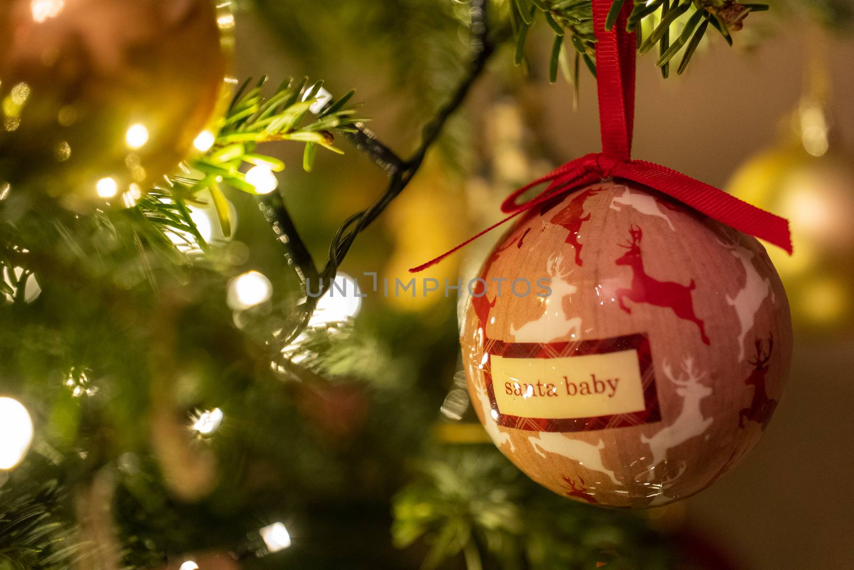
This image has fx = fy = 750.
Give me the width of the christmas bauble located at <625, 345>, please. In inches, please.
About 2.9in, judging by the image.
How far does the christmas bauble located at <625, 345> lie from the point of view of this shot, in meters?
About 0.164m from the camera.
